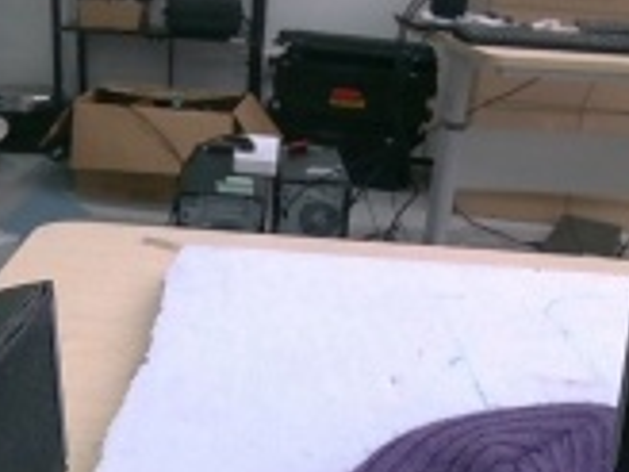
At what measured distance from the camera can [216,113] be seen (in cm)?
255.4

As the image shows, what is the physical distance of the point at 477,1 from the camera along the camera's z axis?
2607 mm

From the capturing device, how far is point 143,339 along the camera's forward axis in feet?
1.23

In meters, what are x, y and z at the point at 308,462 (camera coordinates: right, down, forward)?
(-0.002, 0.074, 0.267)

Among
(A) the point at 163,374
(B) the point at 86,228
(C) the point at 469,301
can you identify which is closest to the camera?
(A) the point at 163,374

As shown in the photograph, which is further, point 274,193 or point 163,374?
point 274,193

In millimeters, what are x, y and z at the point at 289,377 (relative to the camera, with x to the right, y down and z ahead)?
(-10, 55, 319)

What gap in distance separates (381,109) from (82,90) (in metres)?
1.15

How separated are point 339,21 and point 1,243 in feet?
5.05

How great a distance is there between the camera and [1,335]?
0.09m

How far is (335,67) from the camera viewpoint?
2.85 meters

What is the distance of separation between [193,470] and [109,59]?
308.0cm

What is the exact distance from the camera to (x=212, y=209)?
5.079ft

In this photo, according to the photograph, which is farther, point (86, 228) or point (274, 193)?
point (274, 193)

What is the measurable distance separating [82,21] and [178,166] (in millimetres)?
756

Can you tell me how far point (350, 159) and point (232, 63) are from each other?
0.59 m

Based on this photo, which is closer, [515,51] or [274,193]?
[515,51]

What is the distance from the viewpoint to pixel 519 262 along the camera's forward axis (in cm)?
52.7

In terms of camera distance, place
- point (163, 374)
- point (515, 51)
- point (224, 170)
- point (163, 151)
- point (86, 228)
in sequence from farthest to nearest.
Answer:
point (163, 151)
point (224, 170)
point (515, 51)
point (86, 228)
point (163, 374)

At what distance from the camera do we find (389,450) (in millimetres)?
233

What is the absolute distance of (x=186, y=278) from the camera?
40.4 cm

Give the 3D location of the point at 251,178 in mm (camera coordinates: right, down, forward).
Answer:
(-126, -110, 1630)

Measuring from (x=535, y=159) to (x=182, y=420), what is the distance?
1778mm
